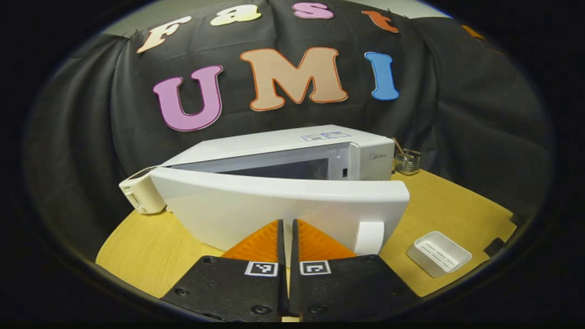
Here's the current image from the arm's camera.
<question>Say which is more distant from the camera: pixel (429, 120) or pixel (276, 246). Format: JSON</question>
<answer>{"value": "pixel (429, 120)"}</answer>
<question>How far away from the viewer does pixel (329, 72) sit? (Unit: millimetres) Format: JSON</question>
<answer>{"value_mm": 534}</answer>
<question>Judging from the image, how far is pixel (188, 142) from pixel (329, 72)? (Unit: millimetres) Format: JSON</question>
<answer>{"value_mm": 593}</answer>
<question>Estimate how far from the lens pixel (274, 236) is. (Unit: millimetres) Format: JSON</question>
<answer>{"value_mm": 117}</answer>
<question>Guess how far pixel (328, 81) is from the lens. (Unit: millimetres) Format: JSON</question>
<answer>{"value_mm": 547}</answer>
